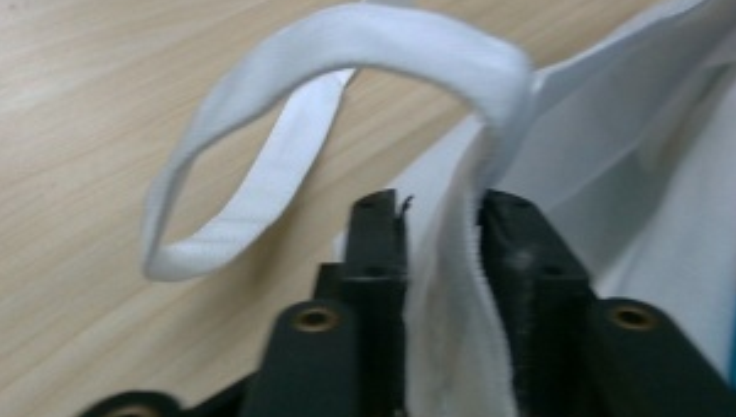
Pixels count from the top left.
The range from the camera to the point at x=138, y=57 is 276 millimeters.
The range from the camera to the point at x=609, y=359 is 62 millimeters.
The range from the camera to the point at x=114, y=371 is 190 millimeters.
